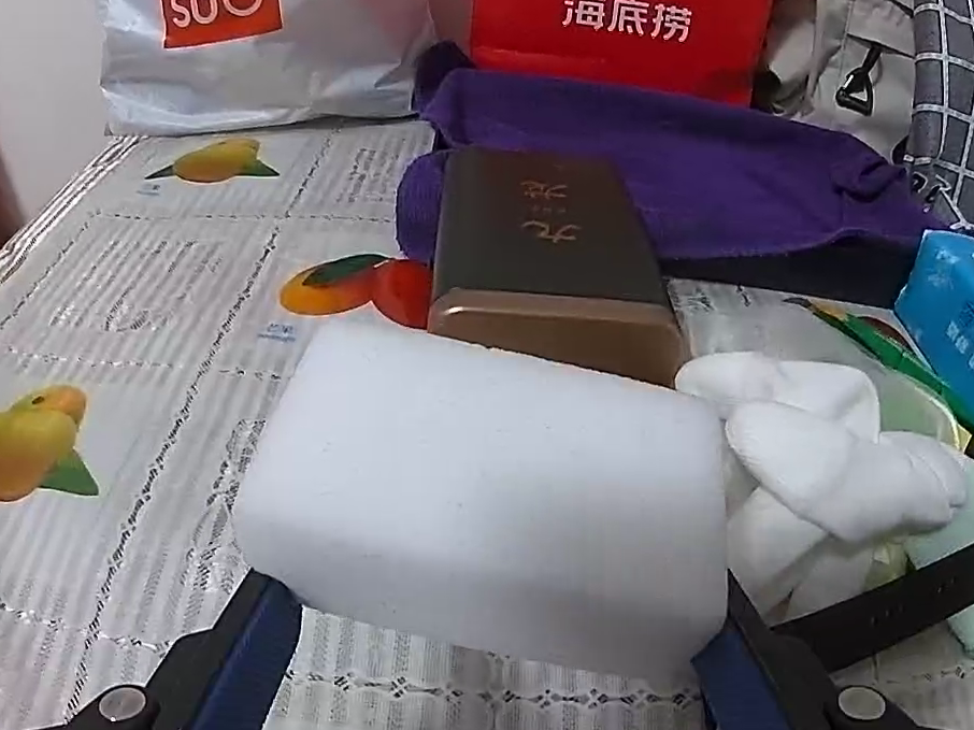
The maximum extent of the white sponge block seen at [468, 495] is roughly 0.075 metres.
The estimated width of the white sponge block seen at [468, 495] is 0.050 metres.
For the white sponge block seen at [468, 495] versus the purple towel seen at [718, 179], the deeper object is the purple towel.
